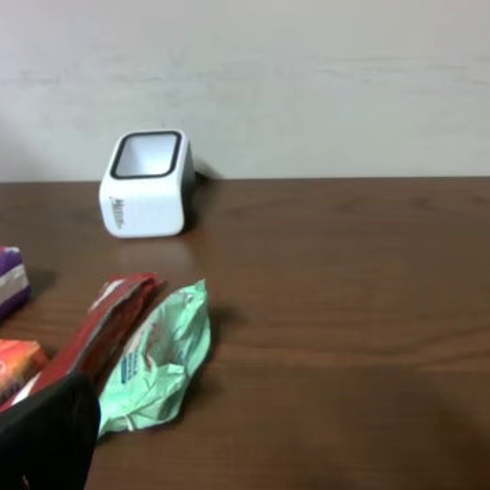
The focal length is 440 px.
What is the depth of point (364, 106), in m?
0.554
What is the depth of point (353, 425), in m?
0.276
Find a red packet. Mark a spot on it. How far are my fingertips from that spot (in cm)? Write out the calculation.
Where the fingertips would meet: pixel (309, 405), depth ≈ 9.5 cm
Red packet: pixel (128, 291), depth ≈ 36.1 cm
Ahead = object depth - fingertip depth = 36.1 - 9.5 = 26.6 cm
Right of the fingertips ≈ -14.9 cm
Down from the fingertips ≈ 0.5 cm
Distance = √(ahead² + right² + down²) = √(26.6² + (-14.9)² + 0.5²) = 30.5 cm
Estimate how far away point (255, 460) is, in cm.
25.9
